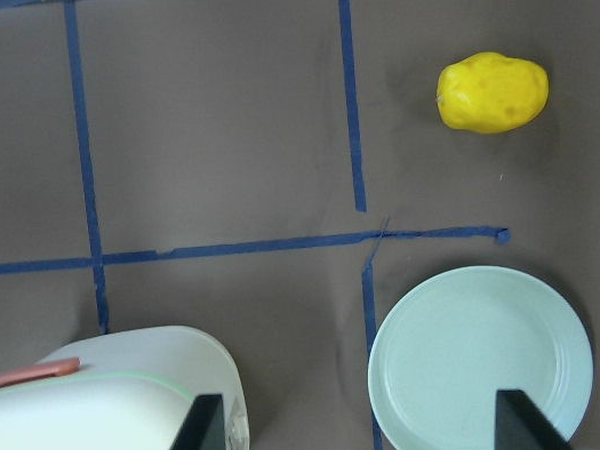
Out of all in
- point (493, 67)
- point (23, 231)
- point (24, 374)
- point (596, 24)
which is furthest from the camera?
point (23, 231)

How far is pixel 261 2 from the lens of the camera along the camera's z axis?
0.455 m

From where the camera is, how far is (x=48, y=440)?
1.026ft

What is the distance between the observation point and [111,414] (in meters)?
0.314

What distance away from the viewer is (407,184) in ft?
1.521

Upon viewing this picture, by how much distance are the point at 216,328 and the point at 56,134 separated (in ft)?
0.730

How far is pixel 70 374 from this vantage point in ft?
1.126

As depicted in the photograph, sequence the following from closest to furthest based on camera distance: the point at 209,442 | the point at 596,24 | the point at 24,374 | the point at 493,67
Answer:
the point at 209,442 → the point at 24,374 → the point at 493,67 → the point at 596,24

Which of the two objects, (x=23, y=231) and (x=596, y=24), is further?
(x=23, y=231)

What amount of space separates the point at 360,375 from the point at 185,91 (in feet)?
0.969

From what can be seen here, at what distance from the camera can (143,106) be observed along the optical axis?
1.531 ft

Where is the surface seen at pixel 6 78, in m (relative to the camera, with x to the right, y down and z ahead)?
(-0.256, -0.128, 0.470)

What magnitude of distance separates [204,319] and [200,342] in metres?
0.055

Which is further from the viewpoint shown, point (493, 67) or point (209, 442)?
point (493, 67)

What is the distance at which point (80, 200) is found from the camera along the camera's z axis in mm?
478

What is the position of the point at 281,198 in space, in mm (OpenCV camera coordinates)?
(-16, -24, 469)

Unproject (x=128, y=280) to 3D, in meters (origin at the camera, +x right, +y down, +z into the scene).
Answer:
(-0.153, 0.049, 0.481)

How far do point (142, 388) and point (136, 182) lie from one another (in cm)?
20.8

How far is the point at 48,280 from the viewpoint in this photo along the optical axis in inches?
19.07

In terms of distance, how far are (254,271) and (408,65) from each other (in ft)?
0.737

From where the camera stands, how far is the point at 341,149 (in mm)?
463

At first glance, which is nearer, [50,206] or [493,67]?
[493,67]

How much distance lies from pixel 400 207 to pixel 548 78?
0.169 m
